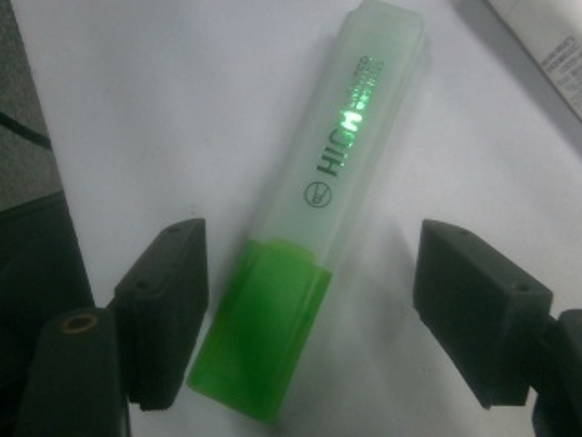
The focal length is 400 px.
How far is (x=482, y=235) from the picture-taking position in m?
0.114

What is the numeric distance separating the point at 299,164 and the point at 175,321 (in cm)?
5.5

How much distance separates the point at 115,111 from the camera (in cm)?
12.3

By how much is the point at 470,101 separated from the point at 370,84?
0.035m

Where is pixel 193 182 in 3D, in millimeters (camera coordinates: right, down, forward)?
(-29, -11, 117)

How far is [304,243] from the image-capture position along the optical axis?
10.2cm

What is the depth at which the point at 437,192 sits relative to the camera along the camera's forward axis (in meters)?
0.117

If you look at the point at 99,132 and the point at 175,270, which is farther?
the point at 99,132

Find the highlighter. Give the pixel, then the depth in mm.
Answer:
(310,213), 103 mm

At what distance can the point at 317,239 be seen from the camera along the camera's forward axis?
0.103 m

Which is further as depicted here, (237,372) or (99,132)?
(99,132)

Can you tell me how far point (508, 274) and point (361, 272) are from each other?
0.045 metres

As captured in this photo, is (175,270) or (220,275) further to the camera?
(220,275)

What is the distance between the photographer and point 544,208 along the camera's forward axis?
0.116 m

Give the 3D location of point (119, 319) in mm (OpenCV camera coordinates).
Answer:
(-28, 17, 64)

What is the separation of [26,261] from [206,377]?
0.211 m

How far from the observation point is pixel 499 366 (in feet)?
0.225

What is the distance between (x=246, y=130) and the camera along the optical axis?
0.398 feet
